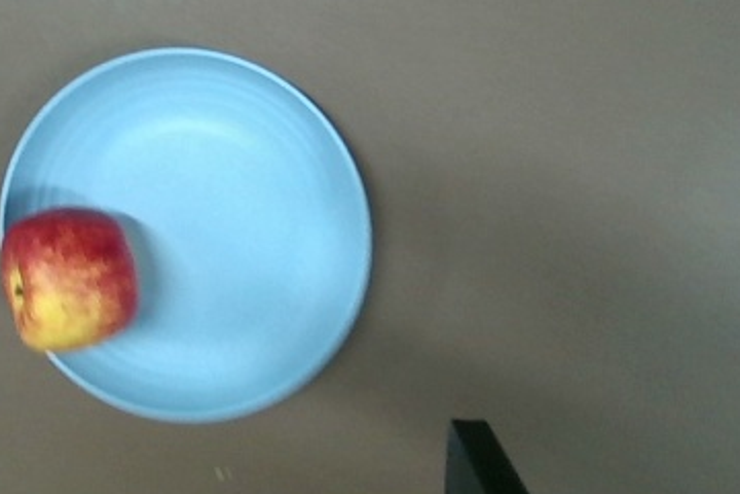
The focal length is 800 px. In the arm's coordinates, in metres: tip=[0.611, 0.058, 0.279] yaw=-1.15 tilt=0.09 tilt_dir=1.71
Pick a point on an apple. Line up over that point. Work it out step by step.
Apple: at (66, 258)
Spot straight below the gripper: (287, 247)
Gap right in the picture ~ -0.104 m
Gap up in the picture ~ 0.004 m
Picture right, in the arm's axes = (cos(yaw), sin(yaw)) = (cos(-1.15), sin(-1.15)) = (0.408, -0.913)
Picture up, in the arm's axes = (-sin(yaw), cos(yaw)) = (0.913, 0.408)
Move = gap right * picture right + gap up * picture up = -0.104 * (0.408, -0.913) + 0.004 * (0.913, 0.408) = (-0.039, 0.097) m
Target = tip + move = (0.611, 0.058) + (-0.039, 0.097) = (0.572, 0.155) m
Distance to move = sqrt((-0.039)**2 + 0.097**2) = 0.105 m
Lined up before the move (within 0.02 m)? 0.105 >= 0.02, so no
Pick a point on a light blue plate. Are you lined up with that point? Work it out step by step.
Light blue plate: at (231, 184)
Spot straight below the gripper: (287, 247)
Gap right in the picture ~ -0.030 m
Gap up in the picture ~ 0.034 m
Picture right, in the arm's axes = (cos(yaw), sin(yaw)) = (cos(-1.15), sin(-1.15)) = (0.408, -0.913)
Picture up, in the arm's axes = (-sin(yaw), cos(yaw)) = (0.913, 0.408)
Move = gap right * picture right + gap up * picture up = -0.030 * (0.408, -0.913) + 0.034 * (0.913, 0.408) = (0.019, 0.041) m
Target = tip + move = (0.611, 0.058) + (0.019, 0.041) = (0.630, 0.099) m
Distance to move = sqrt(0.019**2 + 0.041**2) = 0.045 m
Lined up (within 0.02 m)? 0.045 >= 0.02, so no
